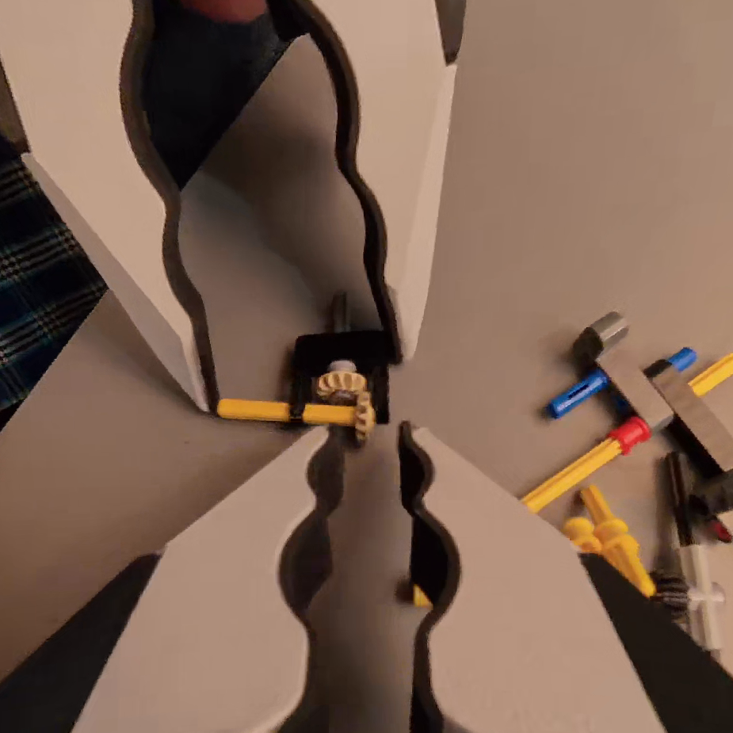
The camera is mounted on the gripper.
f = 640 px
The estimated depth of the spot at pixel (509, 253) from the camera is 0.187 m.
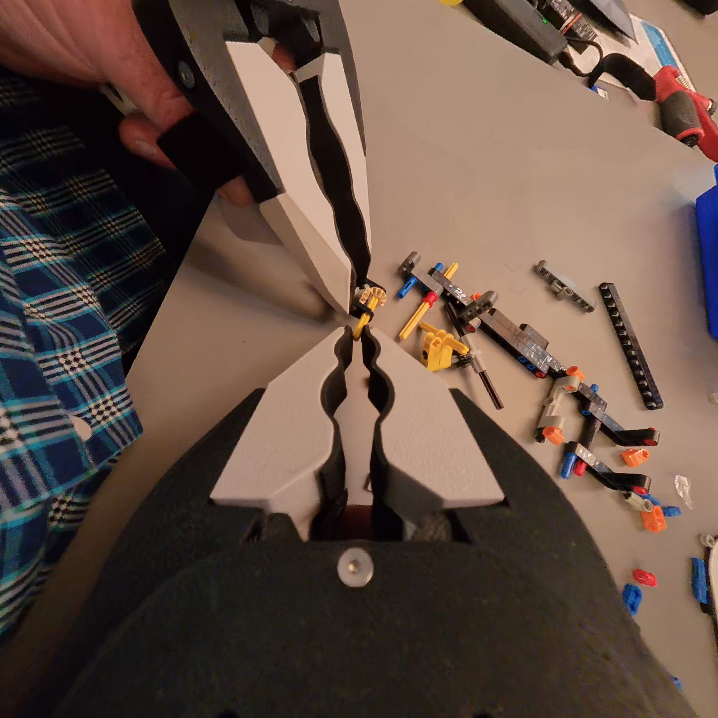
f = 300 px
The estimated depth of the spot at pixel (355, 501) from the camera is 0.147 m.
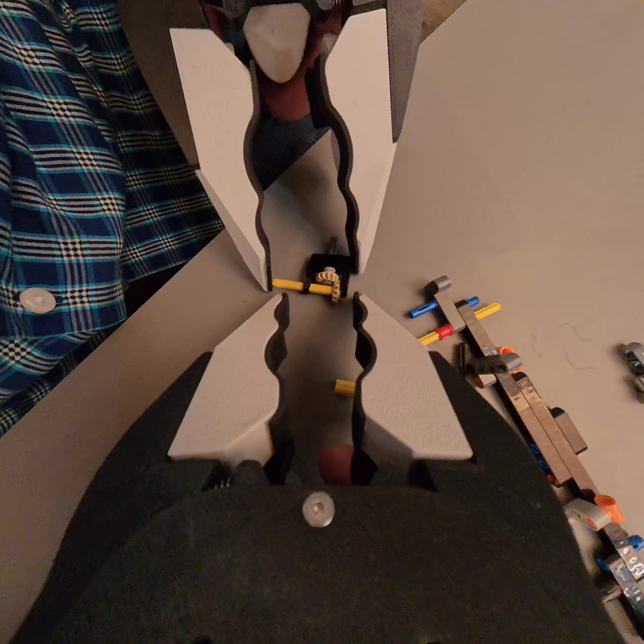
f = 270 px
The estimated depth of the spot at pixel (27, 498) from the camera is 0.128 m.
